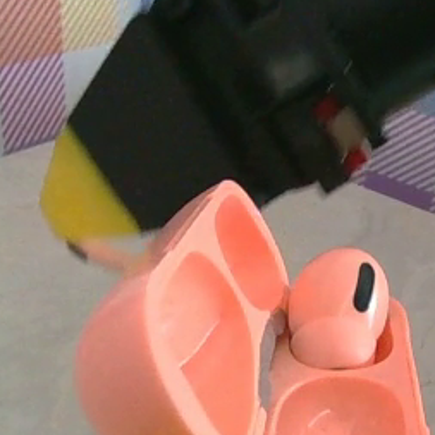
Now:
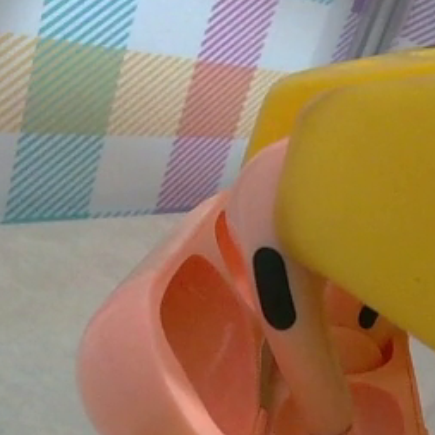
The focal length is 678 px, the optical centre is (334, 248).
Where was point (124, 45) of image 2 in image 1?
out of view
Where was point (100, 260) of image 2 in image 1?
out of view
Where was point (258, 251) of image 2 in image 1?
moved
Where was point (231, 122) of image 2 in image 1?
[53, 36]
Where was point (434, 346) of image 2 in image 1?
moved
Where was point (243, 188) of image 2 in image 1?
moved
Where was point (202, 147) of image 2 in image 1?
[30, 70]
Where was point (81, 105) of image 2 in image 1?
out of view
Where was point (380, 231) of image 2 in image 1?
out of view
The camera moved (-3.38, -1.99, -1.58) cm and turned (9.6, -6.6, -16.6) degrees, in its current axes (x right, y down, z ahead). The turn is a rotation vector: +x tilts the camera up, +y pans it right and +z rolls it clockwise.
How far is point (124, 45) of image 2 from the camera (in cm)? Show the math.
Same point in image 1: out of view, so can't triangulate
Depth by eye ~ 62.8 cm
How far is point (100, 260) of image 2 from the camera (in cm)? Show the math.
Same point in image 1: out of view, so can't triangulate
Depth by eye ~ 61.2 cm
